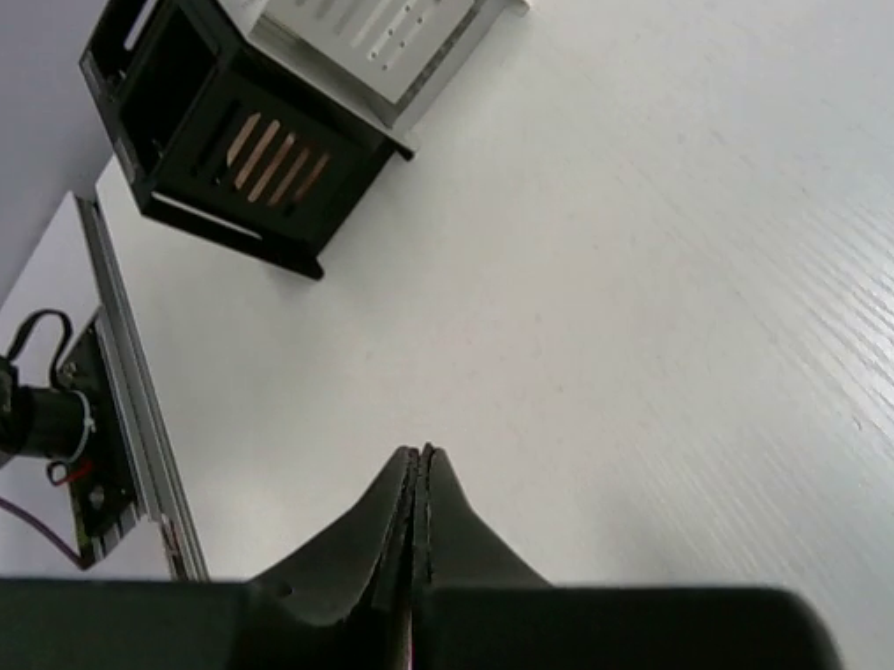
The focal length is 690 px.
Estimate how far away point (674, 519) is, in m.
0.294
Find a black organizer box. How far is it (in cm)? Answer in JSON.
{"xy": [241, 157], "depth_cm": 38.8}
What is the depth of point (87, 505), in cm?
60.9
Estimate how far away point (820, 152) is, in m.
0.282
